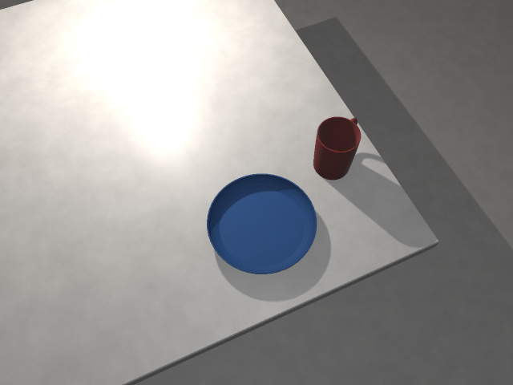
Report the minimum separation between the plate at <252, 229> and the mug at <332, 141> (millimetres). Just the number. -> 57
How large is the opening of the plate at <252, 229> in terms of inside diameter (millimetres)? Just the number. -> 193
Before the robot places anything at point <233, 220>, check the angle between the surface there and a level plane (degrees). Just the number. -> 0
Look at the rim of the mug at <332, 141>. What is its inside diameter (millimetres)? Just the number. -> 74
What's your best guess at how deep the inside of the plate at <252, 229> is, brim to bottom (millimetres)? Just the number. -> 22
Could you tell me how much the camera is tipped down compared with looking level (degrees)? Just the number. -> 62
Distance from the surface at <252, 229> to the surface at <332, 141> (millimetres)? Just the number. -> 237
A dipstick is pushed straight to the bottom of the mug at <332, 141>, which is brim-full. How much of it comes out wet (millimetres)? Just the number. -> 98
